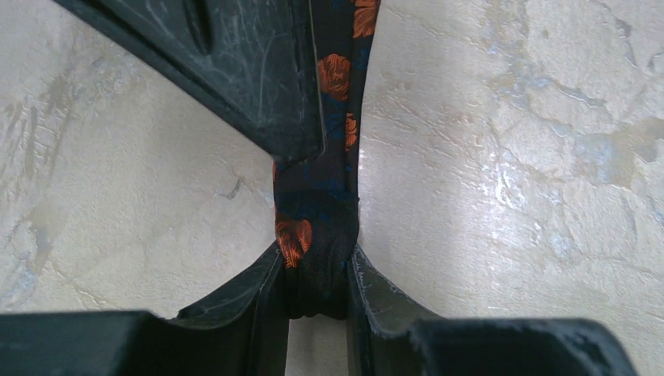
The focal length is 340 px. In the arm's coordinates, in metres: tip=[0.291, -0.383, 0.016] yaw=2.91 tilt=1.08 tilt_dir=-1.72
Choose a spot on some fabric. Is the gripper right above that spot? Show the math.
Fabric: pixel (316, 222)
Going straight down, the gripper lands at: (319, 245)
Offset right in the picture ≈ 0.001 m
Offset up in the picture ≈ 0.008 m
Picture right, in the arm's axes = (cos(yaw), sin(yaw)) = (cos(2.91), sin(2.91)) = (-0.973, 0.230)
Picture up, in the arm's axes = (-sin(yaw), cos(yaw)) = (-0.230, -0.973)
Move = offset right × picture right + offset up × picture up = 0.001 × (-0.973, 0.230) + 0.008 × (-0.230, -0.973) = (-0.003, -0.008) m
Target = tip + move = (0.291, -0.383) + (-0.003, -0.008) = (0.288, -0.391) m
Distance to move = √((-0.003)² + (-0.008)²) = 0.009 m
Lined up (within 0.02 m)? 0.009 < 0.02, so yes
